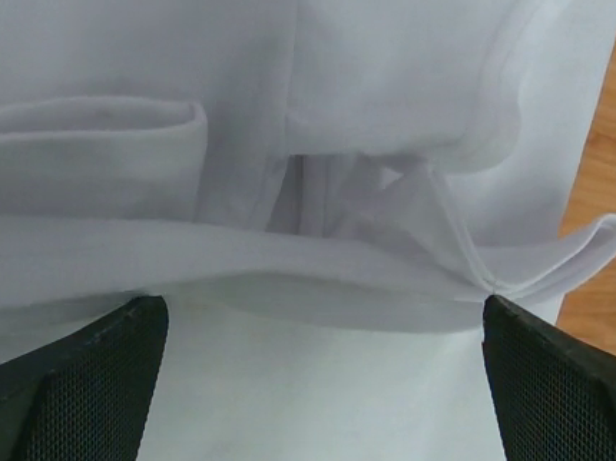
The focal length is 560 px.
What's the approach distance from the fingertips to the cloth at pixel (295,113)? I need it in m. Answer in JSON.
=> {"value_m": 0.04}
